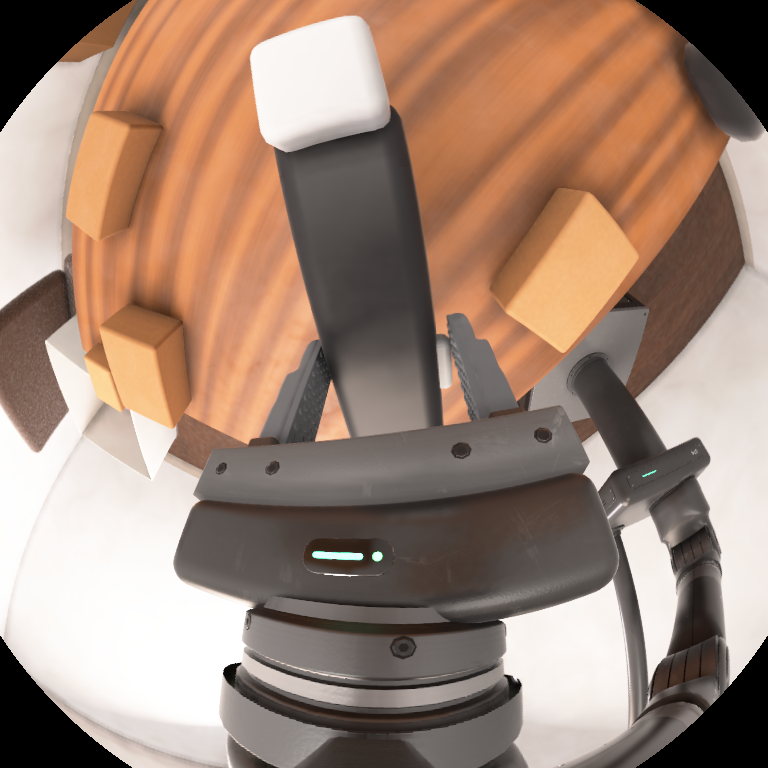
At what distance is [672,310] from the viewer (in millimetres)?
851

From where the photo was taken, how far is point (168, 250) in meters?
0.198

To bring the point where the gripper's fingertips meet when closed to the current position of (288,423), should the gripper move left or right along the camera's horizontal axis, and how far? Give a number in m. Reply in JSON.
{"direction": "left", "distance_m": 0.039}

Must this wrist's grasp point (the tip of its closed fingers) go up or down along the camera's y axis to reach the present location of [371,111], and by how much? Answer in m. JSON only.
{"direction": "up", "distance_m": 0.071}

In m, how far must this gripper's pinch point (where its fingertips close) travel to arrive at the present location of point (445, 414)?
0.204

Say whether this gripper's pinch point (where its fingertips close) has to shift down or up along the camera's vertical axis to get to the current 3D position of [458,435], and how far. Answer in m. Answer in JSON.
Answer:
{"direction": "down", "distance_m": 0.037}

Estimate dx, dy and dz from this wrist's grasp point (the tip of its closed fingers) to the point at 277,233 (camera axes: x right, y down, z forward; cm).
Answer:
(-9.2, -10.4, 4.7)

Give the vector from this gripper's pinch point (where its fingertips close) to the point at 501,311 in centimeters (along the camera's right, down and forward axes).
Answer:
(11.0, -4.5, 8.8)

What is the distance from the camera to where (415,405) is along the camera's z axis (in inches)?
5.78

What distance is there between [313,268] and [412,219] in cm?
4.8

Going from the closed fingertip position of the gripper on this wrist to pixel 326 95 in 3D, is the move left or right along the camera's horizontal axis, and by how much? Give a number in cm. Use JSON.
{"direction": "left", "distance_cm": 2.2}

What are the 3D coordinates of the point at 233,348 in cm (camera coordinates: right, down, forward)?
(-16.9, -4.0, 27.8)

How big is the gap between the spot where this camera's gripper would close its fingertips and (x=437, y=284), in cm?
10.8

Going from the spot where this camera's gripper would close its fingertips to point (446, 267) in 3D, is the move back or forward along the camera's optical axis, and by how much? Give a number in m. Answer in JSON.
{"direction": "forward", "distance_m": 0.065}

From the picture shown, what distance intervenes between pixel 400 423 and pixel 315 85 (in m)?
0.165

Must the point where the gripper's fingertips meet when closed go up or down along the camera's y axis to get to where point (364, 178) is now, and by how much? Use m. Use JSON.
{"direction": "up", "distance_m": 0.059}

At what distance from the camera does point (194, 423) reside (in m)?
1.523

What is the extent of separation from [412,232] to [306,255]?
0.154ft

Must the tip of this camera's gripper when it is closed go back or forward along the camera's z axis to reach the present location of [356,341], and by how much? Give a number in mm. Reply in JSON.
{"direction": "back", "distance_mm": 23}

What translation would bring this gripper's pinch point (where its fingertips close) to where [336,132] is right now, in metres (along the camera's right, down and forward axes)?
(-0.020, -0.072, -0.079)
